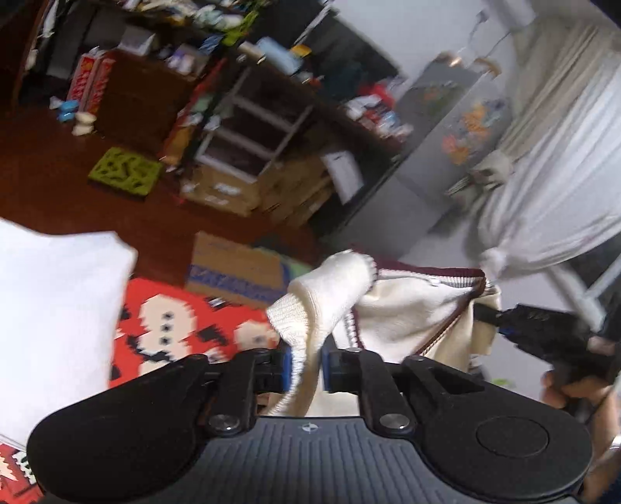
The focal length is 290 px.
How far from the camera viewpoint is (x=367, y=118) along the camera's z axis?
1.303 m

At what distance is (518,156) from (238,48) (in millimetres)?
1530

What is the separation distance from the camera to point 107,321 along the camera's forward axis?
0.759 feet

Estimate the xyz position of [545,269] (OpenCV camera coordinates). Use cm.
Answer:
(117.3, -1.2, 109.4)

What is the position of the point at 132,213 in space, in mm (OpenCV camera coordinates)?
(-761, -248, 1056)

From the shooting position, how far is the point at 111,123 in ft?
3.796

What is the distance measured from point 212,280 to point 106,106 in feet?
3.881

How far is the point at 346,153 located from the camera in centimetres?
144.0

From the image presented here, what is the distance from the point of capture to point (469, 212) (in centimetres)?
145.1

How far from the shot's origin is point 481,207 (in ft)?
4.792

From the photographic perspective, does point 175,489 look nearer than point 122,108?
Yes

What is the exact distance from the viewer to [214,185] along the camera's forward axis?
1.449 m

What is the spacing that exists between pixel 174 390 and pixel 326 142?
5.295 feet

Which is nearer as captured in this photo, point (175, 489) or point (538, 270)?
point (175, 489)

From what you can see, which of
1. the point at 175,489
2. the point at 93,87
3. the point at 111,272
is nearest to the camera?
the point at 175,489

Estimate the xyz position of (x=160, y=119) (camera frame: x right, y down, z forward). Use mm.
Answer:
(-773, -786, 1195)

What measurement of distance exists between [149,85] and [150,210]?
2.206ft

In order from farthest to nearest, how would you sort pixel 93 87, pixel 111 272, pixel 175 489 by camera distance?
pixel 93 87 → pixel 111 272 → pixel 175 489

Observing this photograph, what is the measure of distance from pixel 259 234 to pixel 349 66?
0.957m

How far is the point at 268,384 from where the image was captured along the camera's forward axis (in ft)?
0.317

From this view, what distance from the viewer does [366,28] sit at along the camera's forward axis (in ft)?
4.183

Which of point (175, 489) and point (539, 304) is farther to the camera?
point (539, 304)

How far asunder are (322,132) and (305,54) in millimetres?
470
